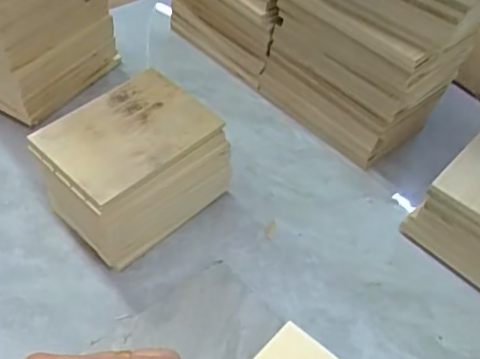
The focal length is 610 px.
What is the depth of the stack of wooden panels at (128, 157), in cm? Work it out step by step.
Endpoints: (58, 215), (204, 105)
Physical size ≈ 12.6 cm
Size in the image = √((204 − 58)² + (215 − 105)²) = 183 px
Distance = focal length × physical size / size in the image = 610 × 12.6 / 183 = 42.0 cm
